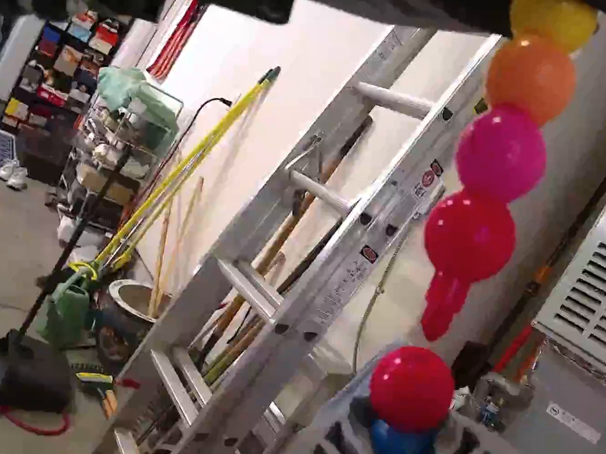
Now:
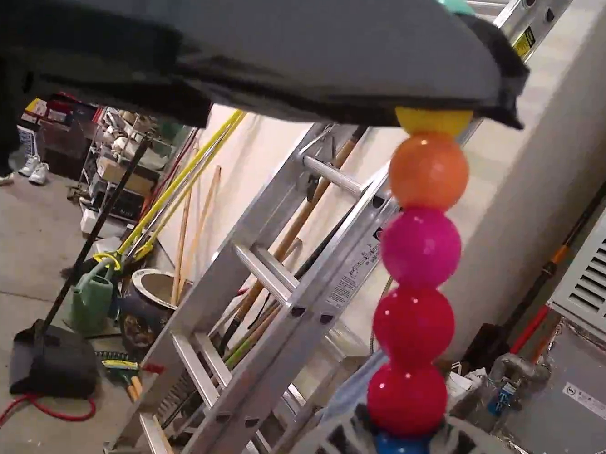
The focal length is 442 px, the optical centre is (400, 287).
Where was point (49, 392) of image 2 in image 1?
[22, 404]
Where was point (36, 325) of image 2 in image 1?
[9, 335]
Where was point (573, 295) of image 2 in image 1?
[557, 316]
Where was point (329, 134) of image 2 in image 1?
[316, 149]
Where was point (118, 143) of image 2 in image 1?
[99, 150]
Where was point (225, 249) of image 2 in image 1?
[207, 262]
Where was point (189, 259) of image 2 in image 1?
[168, 271]
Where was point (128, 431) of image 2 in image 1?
[102, 446]
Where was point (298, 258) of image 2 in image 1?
[280, 273]
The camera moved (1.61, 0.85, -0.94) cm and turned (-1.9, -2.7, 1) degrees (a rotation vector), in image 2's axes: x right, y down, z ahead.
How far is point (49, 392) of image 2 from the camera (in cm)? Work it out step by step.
Match in image 1: (22, 404)
Lens distortion: too large to triangulate
Depth by eye ≈ 132.2 cm
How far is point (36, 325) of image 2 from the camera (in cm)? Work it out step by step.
Match in image 1: (9, 335)
Lens distortion: too large to triangulate
Depth by eye ≈ 139.3 cm
